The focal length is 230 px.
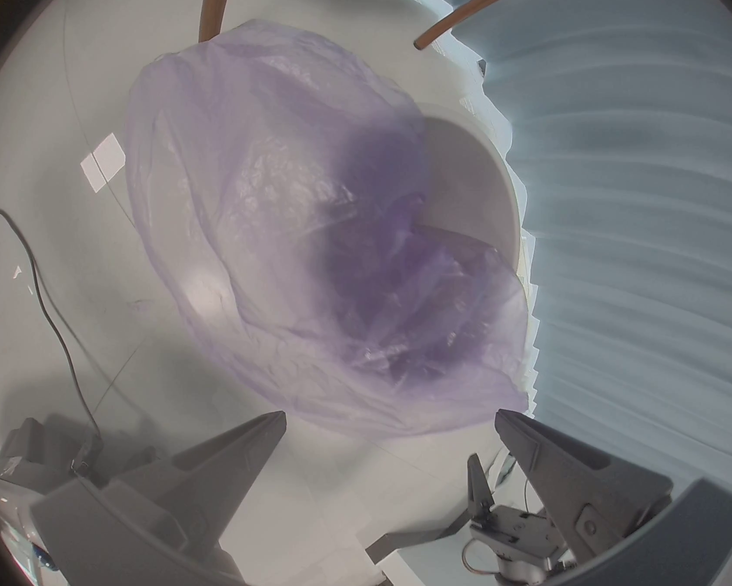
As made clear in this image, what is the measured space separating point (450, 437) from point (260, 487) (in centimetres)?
65.9

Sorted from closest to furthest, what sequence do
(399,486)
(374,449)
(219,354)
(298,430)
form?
(219,354), (298,430), (374,449), (399,486)

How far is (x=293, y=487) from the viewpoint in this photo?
419 millimetres

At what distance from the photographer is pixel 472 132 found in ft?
0.508

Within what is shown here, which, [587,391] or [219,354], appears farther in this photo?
[587,391]

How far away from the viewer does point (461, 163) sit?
184mm

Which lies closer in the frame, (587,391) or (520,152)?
(520,152)

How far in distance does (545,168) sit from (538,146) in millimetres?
60

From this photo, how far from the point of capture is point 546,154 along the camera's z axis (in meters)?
0.398

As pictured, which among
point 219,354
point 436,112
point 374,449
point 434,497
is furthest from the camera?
point 434,497

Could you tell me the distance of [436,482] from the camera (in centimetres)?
76.3

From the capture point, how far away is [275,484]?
39.4 centimetres

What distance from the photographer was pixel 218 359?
0.314 meters

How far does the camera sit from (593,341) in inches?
24.30

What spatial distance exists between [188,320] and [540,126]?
0.867 meters

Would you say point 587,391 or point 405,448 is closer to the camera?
point 405,448

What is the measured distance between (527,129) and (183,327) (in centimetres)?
87.6

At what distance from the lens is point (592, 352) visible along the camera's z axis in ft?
2.047

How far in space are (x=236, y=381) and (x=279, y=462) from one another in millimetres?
222

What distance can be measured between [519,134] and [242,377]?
0.865m

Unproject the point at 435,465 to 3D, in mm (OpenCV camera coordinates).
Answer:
(261, 673, 712)

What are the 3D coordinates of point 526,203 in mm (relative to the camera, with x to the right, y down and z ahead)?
(506, -294, 591)

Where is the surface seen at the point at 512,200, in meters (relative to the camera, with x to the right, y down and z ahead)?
(0.147, -0.097, 0.195)
